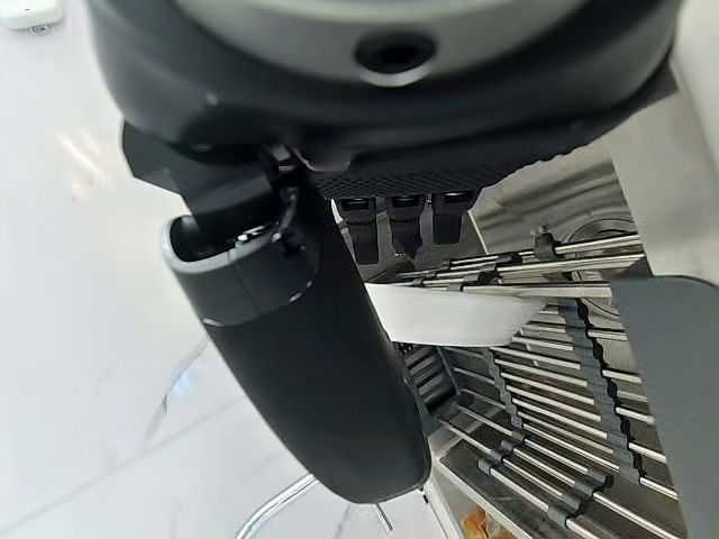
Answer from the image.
**Question:** Length of the straight line joining the spot at (640, 319) and the spot at (688, 70) (inches)? A rough figure will do.
**Answer:** 3 inches

**Question:** Length of the straight line joining the spot at (174, 239) and the spot at (55, 427) (inches)? A rough figure will do.
**Answer:** 19 inches

**Question:** Length of the straight line joining the spot at (162, 511) and the spot at (366, 484) (inches)? A rough figure will do.
**Answer:** 19 inches

**Question:** I'd like the distance from the camera to the spot at (366, 484). Use inches. A rough figure will do.
**Answer:** 3 inches

**Question:** In this picture, how far from the camera is the spot at (55, 427) (inches)? A rough figure will do.
**Answer:** 15 inches

**Question:** Quick one: depth of the spot at (640, 319) (inches)? A rough figure will do.
**Answer:** 5 inches

**Question:** Which sits closer to the camera, the spot at (688, 70) or the spot at (610, 139), in this frame?
**Answer:** The spot at (688, 70)

